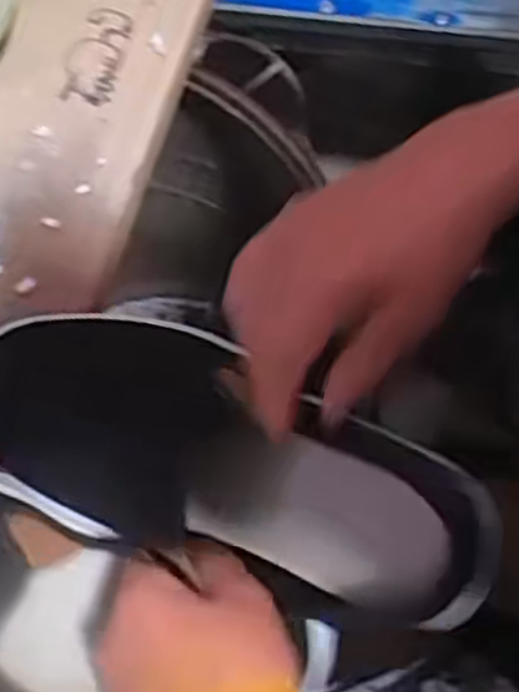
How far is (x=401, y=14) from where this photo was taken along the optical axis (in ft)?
2.002

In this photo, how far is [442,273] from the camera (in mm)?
322

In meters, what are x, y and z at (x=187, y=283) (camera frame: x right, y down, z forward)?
(-0.094, -0.084, 1.150)

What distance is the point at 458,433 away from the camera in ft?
1.937

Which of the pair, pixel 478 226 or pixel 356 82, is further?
pixel 356 82

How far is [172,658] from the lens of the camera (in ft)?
1.113

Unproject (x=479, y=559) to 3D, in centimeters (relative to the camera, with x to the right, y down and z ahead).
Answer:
(9.8, 9.3, 38.8)

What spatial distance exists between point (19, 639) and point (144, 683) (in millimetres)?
131

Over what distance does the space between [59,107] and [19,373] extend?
0.209m

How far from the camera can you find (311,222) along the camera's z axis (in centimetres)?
34.3

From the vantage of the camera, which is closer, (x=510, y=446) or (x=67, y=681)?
(x=67, y=681)

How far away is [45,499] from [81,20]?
0.326 meters

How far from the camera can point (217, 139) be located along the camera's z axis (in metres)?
0.713

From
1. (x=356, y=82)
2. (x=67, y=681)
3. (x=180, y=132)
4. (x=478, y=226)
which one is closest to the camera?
(x=478, y=226)

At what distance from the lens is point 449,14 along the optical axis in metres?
0.605

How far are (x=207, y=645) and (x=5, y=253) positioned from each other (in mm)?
290

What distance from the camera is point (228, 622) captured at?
34.9 centimetres

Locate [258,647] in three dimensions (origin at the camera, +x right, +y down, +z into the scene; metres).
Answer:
(0.001, 0.110, 0.338)

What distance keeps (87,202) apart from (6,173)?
56 millimetres

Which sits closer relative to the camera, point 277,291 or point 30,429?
point 277,291

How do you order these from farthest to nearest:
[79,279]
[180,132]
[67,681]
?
[180,132]
[79,279]
[67,681]

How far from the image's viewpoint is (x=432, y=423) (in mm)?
591

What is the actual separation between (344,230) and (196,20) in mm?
318
